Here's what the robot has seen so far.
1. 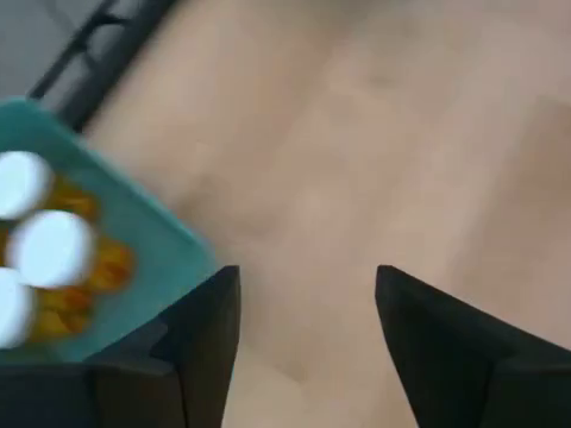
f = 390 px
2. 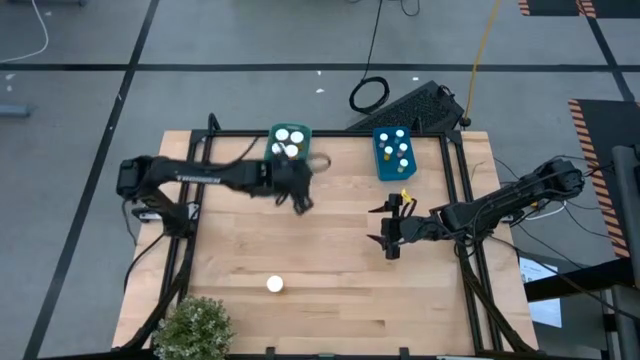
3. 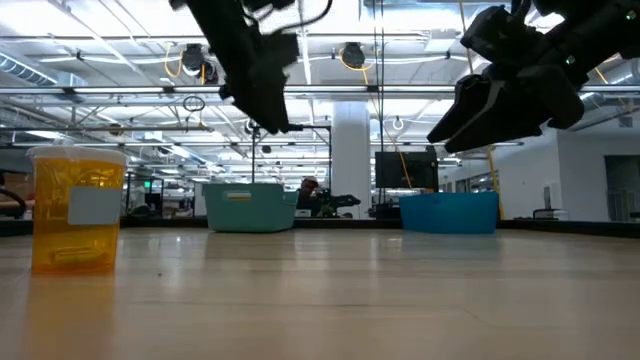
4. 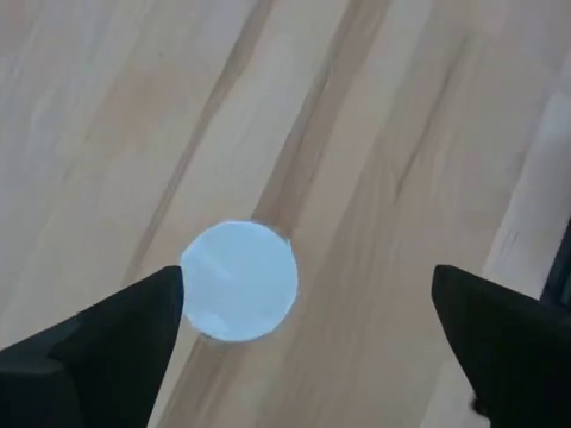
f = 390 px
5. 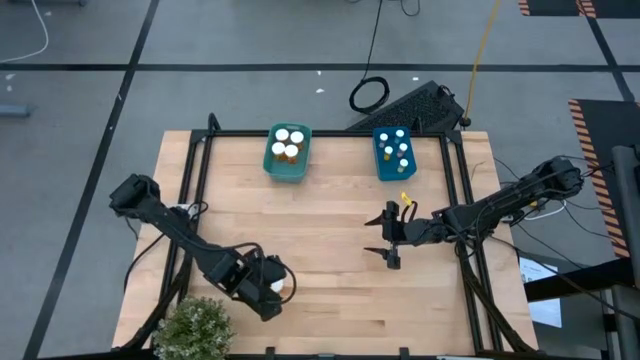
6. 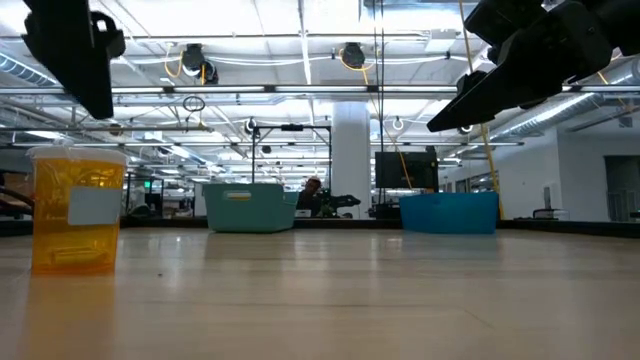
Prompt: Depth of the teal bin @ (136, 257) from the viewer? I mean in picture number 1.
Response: 276 millimeters

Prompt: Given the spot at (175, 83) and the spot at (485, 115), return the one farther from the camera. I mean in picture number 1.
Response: the spot at (175, 83)

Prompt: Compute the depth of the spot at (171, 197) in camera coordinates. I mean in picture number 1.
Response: 287 millimeters

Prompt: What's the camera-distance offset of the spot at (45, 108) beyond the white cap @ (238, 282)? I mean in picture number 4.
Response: 48 millimeters

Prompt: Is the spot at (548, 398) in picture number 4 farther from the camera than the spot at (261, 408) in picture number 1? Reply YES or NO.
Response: NO

